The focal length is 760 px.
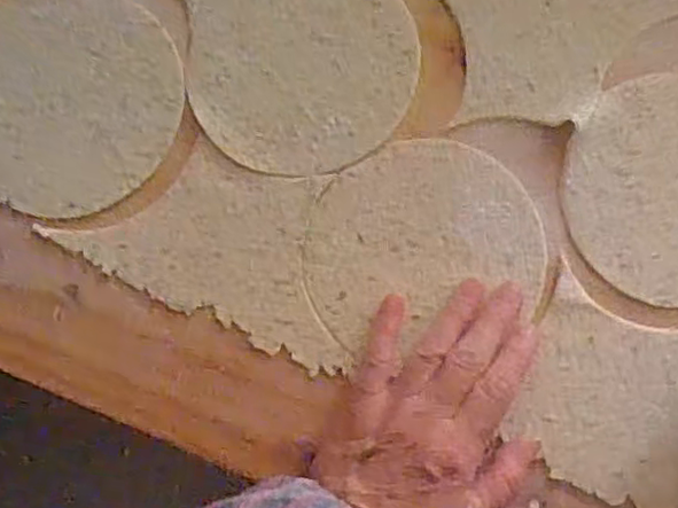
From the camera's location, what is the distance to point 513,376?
0.398m

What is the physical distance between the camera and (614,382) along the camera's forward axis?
0.417 meters

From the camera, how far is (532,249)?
0.429m

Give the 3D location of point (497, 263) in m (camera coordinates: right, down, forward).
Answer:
(0.091, 0.005, 0.428)

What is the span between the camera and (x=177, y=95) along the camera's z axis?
1.506 feet

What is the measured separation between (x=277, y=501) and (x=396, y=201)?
17.9 cm

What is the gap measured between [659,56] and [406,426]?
26.3cm

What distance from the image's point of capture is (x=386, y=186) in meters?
0.440

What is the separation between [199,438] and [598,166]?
0.897ft

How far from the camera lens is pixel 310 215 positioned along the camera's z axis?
44.3 centimetres

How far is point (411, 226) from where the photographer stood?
0.435m

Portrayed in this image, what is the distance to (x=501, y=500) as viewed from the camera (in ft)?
1.292

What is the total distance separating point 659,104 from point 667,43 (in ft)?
0.128

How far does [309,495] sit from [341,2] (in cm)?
28.2

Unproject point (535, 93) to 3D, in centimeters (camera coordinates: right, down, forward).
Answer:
(11.7, -9.5, 44.1)

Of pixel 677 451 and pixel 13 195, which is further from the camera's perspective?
pixel 13 195

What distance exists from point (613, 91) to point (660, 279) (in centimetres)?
11.4

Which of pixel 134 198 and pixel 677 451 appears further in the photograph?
pixel 134 198

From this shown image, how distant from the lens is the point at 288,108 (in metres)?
0.451

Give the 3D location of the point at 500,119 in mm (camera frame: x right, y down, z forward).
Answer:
(96, -79, 440)
